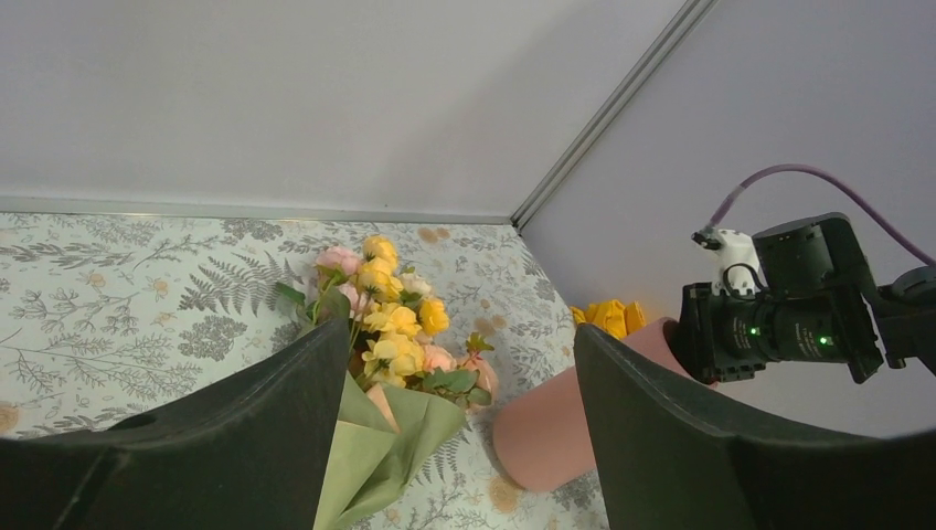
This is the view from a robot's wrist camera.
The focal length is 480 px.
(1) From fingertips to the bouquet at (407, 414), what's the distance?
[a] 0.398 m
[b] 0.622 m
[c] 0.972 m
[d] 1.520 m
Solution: [a]
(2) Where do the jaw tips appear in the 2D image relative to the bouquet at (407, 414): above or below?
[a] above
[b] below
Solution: [a]
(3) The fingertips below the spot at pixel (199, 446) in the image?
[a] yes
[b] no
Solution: [b]
